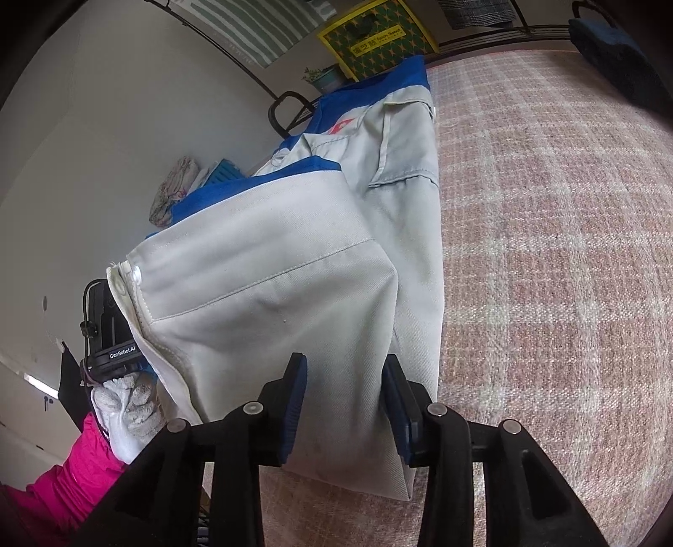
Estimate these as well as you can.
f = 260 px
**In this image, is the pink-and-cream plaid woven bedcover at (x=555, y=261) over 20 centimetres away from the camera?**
no

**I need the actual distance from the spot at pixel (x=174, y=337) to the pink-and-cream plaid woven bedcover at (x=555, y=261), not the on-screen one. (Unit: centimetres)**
about 21.9 centimetres

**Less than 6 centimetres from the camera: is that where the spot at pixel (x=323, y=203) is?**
no

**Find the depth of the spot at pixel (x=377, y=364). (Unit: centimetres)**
about 10.8 centimetres

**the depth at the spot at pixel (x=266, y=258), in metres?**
about 0.124 metres

